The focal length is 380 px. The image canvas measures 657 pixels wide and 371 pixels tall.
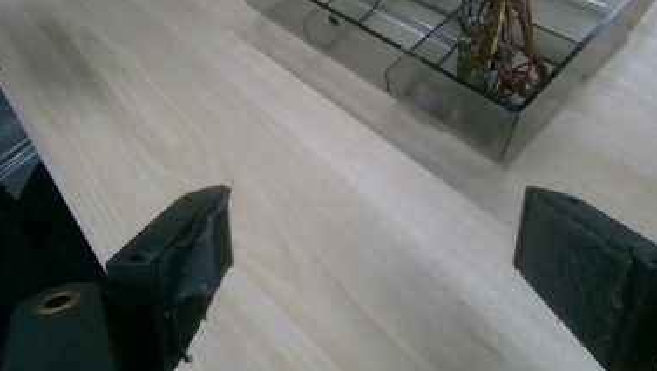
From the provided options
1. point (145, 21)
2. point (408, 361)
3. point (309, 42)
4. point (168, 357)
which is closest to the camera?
point (168, 357)

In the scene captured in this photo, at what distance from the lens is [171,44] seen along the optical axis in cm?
25.4

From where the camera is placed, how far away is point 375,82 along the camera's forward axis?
191 millimetres

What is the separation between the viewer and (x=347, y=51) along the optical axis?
0.186 metres

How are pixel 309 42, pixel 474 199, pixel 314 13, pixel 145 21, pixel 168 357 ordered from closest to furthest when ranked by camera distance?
pixel 168 357 → pixel 474 199 → pixel 314 13 → pixel 309 42 → pixel 145 21

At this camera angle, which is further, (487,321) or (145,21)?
(145,21)

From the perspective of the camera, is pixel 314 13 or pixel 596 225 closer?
pixel 596 225

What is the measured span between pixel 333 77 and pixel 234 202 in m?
0.087

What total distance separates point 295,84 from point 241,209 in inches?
3.08

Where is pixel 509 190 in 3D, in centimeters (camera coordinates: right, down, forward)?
(7.6, 0.2, 15.7)

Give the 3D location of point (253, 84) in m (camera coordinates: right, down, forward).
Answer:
(-0.043, -0.058, 0.218)

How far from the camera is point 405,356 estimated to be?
13.6cm

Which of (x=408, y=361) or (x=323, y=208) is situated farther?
(x=323, y=208)

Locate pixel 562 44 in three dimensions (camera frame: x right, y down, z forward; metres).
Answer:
(0.118, -0.071, 0.186)

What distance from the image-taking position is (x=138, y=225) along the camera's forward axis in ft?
0.617

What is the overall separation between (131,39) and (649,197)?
1.016 ft

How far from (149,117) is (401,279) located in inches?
6.75

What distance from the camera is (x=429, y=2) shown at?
21.7 cm

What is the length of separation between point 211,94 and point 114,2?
0.153 metres

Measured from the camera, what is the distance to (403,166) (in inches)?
6.79

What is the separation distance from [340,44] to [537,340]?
15.1cm

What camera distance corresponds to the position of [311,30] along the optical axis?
20.0 cm

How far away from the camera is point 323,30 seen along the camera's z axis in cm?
18.7
